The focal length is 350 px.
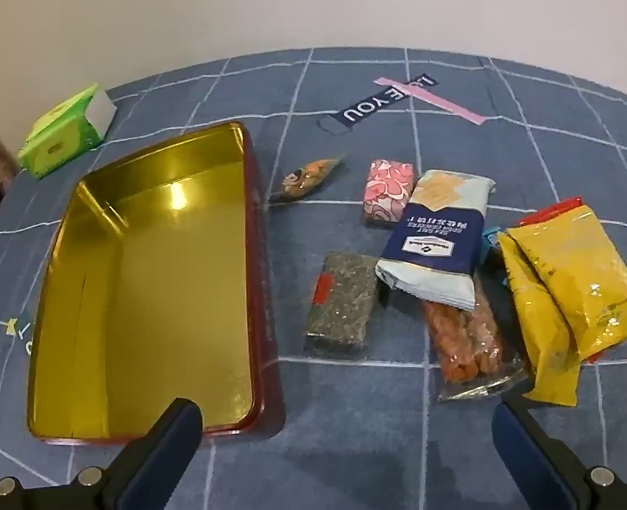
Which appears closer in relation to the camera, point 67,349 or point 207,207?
point 67,349

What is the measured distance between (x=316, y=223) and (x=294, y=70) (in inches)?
10.06

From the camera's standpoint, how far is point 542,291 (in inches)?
6.68

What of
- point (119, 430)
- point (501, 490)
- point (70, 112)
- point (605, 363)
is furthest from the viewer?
point (70, 112)

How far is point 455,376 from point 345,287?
0.266ft

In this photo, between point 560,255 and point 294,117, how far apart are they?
27.7 centimetres

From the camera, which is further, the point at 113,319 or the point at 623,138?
the point at 623,138

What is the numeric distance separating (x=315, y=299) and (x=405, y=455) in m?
0.10

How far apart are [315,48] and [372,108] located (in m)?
0.18

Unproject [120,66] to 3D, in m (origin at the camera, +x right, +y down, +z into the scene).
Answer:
(-0.335, -0.331, 0.477)

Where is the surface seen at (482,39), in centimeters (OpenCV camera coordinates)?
(21.9, -30.4, 37.6)

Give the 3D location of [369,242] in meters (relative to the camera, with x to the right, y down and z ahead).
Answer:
(0.040, -0.009, 0.249)

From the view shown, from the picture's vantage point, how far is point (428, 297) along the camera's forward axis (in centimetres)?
19.0

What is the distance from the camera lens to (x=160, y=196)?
1.015ft

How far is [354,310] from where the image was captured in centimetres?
19.4

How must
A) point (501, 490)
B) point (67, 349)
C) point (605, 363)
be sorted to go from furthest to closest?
point (67, 349) > point (605, 363) > point (501, 490)

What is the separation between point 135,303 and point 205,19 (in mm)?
416

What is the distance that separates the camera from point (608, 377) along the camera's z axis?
0.16 meters

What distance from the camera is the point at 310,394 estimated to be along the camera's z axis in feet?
0.65

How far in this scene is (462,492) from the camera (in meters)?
0.15

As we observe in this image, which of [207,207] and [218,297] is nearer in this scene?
[218,297]

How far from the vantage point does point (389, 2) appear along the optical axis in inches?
14.45

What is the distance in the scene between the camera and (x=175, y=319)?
238 mm
